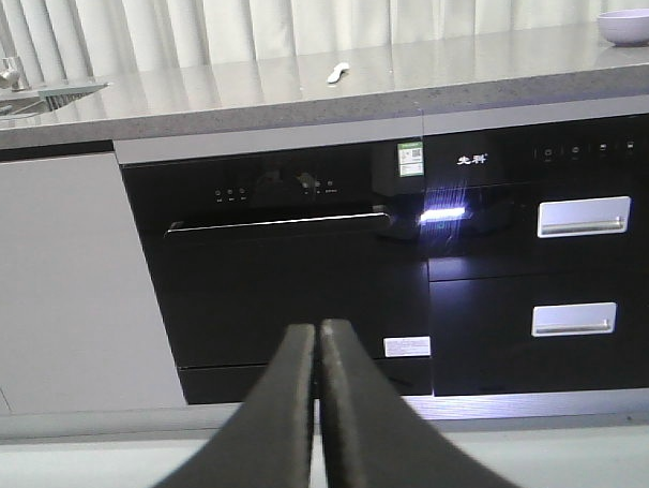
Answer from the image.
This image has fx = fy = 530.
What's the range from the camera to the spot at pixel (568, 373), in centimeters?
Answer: Estimated at 120.2 centimeters.
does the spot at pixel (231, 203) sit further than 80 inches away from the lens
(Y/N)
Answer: N
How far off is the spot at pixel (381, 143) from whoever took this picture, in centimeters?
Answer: Estimated at 98.9 centimeters.
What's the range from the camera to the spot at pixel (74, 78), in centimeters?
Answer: 161.0 centimeters or so.
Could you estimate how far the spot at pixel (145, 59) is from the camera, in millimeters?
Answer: Its depth is about 1594 millimeters.
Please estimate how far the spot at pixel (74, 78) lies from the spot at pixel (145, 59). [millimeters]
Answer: Estimated: 228 millimeters.
